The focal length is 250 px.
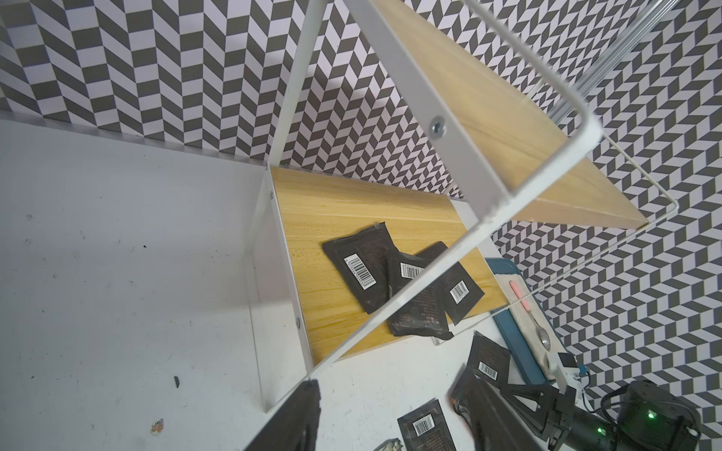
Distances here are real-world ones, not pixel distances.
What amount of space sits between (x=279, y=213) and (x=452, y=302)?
0.217 metres

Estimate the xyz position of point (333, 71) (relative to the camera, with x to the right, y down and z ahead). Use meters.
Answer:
(-0.070, -0.260, 0.428)

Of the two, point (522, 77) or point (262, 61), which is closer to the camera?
point (262, 61)

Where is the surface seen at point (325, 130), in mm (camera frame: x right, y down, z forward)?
(-98, -196, 508)

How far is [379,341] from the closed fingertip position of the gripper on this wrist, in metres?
0.141

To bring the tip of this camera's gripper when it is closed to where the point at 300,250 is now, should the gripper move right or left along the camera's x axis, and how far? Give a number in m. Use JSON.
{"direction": "left", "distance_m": 0.069}

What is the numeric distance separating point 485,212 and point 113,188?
460mm

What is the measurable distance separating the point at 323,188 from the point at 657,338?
0.793 metres

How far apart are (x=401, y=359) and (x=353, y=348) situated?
233mm

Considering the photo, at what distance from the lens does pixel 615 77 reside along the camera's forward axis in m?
0.614

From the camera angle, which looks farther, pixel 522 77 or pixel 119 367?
pixel 522 77

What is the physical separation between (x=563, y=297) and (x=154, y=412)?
880 millimetres

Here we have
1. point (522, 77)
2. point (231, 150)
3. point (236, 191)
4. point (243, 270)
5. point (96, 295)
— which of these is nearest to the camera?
point (96, 295)

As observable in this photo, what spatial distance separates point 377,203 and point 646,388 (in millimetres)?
417

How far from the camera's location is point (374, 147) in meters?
0.582

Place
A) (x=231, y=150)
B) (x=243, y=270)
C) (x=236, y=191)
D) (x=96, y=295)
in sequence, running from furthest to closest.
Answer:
(x=231, y=150), (x=236, y=191), (x=243, y=270), (x=96, y=295)

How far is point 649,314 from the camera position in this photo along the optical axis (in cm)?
57.2

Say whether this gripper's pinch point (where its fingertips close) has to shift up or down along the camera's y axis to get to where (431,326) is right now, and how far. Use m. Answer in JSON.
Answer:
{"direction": "down", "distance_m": 0.040}

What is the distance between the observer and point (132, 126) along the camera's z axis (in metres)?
0.388

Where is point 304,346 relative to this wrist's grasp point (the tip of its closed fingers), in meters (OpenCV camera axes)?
(-0.055, 0.032, 0.102)

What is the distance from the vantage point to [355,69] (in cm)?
43.9

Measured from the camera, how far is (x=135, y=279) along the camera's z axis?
0.298 meters

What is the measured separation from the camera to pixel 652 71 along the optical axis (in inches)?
22.22

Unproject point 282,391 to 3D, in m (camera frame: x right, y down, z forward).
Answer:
(-0.114, 0.182, 0.312)

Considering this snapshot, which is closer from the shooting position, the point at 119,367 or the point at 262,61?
the point at 119,367

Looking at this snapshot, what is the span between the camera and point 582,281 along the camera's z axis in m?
0.675

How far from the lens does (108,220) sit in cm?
31.6
